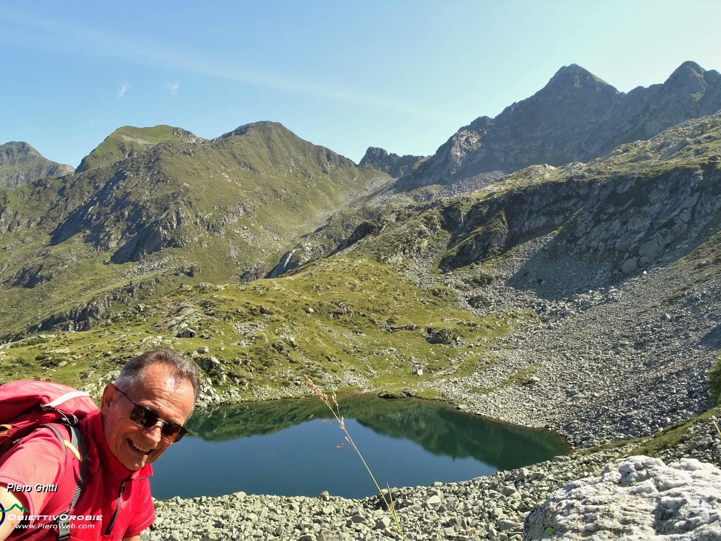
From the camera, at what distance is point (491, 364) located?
72.1m

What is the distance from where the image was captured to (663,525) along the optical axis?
5.55 meters

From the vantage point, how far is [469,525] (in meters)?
18.3

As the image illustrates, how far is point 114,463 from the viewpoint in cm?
397

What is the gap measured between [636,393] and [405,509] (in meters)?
34.6

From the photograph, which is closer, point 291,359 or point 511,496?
point 511,496

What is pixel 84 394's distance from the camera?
157 inches

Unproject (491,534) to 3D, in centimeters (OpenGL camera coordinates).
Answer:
(554, -1121, -1628)

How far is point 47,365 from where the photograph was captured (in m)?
62.5

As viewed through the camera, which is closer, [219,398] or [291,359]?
[219,398]

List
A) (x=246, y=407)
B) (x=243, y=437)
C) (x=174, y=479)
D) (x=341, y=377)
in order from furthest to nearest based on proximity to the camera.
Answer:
1. (x=341, y=377)
2. (x=246, y=407)
3. (x=243, y=437)
4. (x=174, y=479)

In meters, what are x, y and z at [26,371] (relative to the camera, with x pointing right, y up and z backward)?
(-51.60, -15.76, -60.53)

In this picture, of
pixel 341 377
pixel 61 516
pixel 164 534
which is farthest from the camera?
pixel 341 377

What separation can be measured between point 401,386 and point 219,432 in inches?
1241

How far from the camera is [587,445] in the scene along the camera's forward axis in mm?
39394

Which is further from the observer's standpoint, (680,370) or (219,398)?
(219,398)

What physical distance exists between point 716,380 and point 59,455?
44.6 m

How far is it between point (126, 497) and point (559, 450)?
4667cm

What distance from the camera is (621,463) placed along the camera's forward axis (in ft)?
24.8

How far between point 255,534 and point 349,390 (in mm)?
52138

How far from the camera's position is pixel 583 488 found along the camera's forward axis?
7305mm

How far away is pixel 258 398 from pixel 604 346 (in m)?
58.7

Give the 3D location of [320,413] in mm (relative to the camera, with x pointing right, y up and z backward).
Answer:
(-6314, -22610, -61189)
